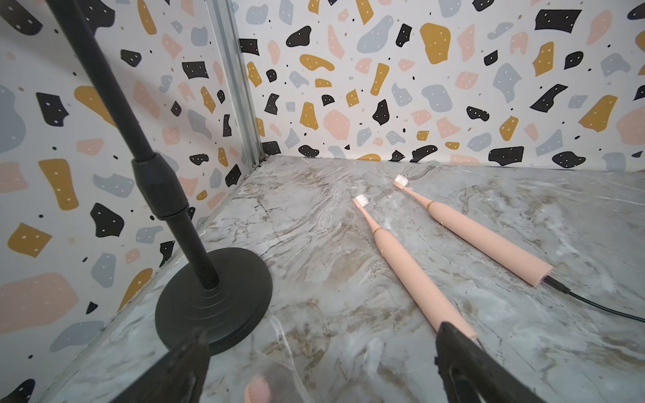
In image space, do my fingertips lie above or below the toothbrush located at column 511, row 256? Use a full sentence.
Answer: In the picture, the fingertips are below the toothbrush located at column 511, row 256.
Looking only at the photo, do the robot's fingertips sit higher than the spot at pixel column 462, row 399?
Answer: Yes.
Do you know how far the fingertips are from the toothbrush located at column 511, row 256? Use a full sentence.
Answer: The toothbrush located at column 511, row 256 is located 9.7in from the end effector's fingertips.
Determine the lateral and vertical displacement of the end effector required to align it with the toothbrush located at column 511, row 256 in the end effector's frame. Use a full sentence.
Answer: The in-plane displacement from the gripper axis to the toothbrush located at column 511, row 256 amounts to 7.9in right and 2.3in down.
